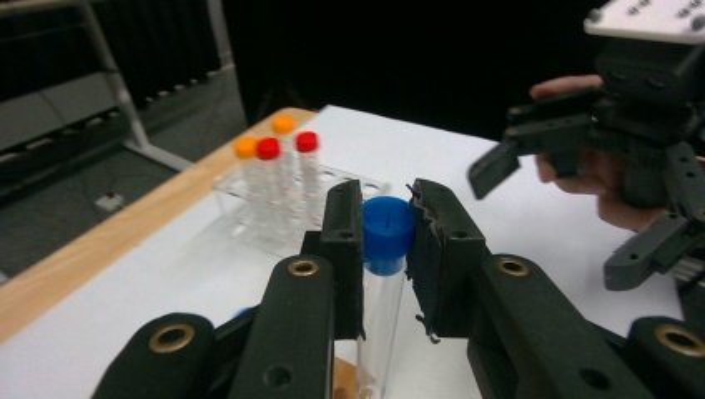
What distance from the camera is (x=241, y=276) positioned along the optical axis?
0.353 meters

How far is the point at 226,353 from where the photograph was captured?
0.212 ft

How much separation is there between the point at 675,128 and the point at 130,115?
1856 mm

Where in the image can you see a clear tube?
[383, 275]

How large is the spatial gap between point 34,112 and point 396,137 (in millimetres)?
1527

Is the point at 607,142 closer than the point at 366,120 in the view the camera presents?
Yes

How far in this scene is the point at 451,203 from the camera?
90 mm

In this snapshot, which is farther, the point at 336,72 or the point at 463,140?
the point at 336,72

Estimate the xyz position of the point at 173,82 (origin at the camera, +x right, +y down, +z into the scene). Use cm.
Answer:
(-112.9, -74.4, 226.8)

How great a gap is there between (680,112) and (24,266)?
1624 millimetres

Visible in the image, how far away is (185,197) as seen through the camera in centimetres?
48.6

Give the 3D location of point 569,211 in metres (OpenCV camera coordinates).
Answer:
(0.253, 0.014, 0.420)

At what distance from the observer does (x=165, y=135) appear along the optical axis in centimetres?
188.2

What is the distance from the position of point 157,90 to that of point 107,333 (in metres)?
2.270

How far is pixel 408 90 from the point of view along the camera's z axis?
1.121m

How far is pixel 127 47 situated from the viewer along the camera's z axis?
1.968m

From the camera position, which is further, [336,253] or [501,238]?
[501,238]

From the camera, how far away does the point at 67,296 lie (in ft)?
1.097
